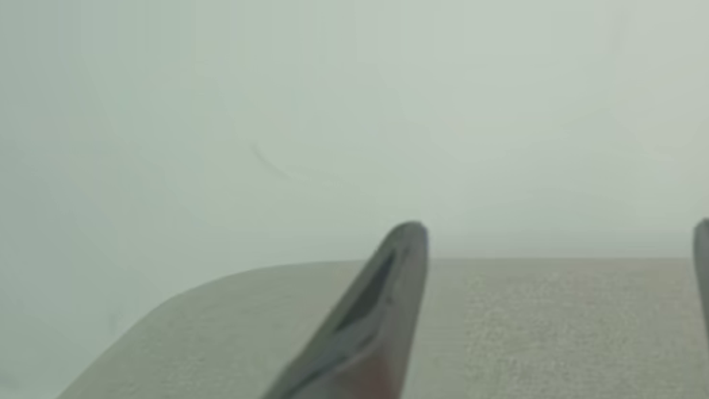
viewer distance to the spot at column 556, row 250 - 575 millimetres
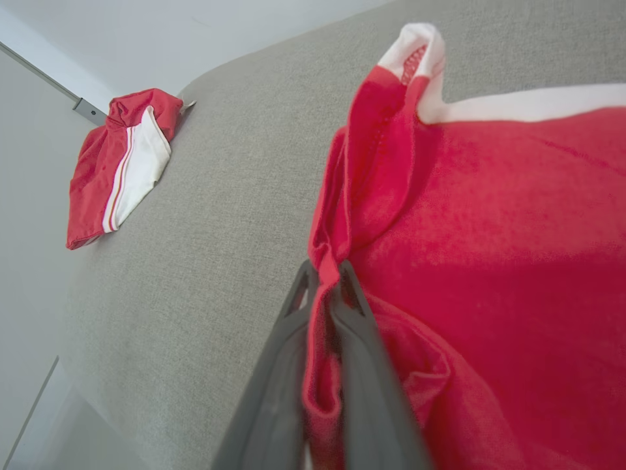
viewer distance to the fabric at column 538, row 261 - 130 millimetres
